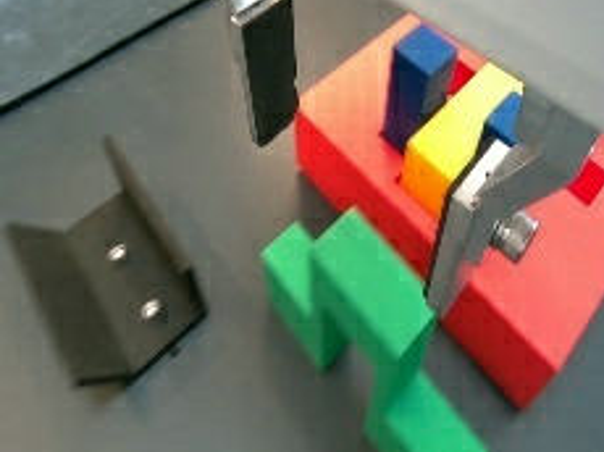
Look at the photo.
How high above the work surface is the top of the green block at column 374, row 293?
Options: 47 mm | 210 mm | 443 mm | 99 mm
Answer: 99 mm
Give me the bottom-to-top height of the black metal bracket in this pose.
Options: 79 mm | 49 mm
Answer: 49 mm
